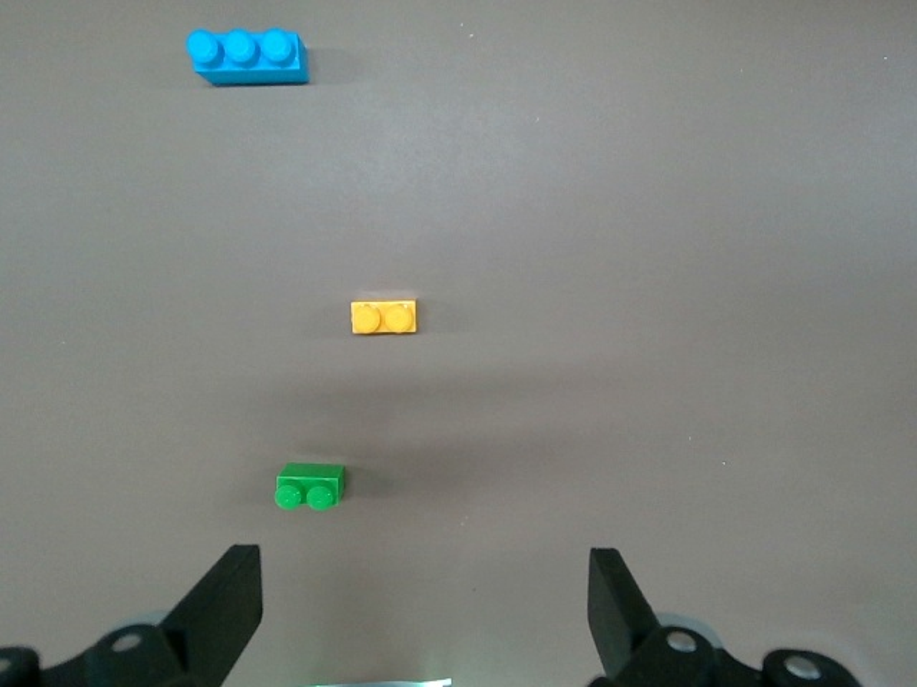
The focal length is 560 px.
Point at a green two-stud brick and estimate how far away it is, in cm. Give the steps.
Pixel: (308, 488)
Endpoints: (277, 484), (343, 487)
Apparent size = √((343 − 277)² + (487 − 484)²) = 66 px
Real size ≈ 6.6 cm
Distance from the camera = focal length × real size ÷ apparent size = 560 × 6.6 ÷ 66 = 56.0 cm
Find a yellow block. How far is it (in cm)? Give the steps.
Pixel: (384, 317)
Endpoints: (351, 316), (417, 316)
Apparent size = 417 − 351 = 66 px
Real size ≈ 6.4 cm
Distance from the camera = focal length × real size ÷ apparent size = 560 × 6.4 ÷ 66 = 54.3 cm
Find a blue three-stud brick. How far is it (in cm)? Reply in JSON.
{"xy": [248, 56], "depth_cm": 48.9}
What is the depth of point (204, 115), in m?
0.538
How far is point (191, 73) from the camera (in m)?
0.531
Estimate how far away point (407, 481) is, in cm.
61.9
